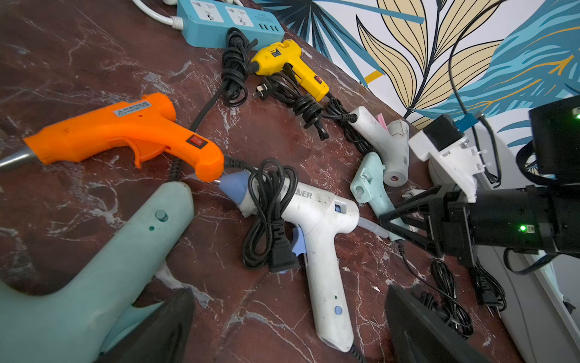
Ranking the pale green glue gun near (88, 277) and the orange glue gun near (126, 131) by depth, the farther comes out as the orange glue gun.
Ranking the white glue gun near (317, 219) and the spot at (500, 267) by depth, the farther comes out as the spot at (500, 267).
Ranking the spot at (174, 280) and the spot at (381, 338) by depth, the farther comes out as the spot at (381, 338).
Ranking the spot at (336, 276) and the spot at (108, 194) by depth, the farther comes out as the spot at (336, 276).
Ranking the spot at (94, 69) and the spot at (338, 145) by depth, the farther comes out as the spot at (338, 145).
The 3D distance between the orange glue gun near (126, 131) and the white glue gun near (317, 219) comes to 186 millimeters.
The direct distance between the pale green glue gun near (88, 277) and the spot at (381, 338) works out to 279 millimeters.
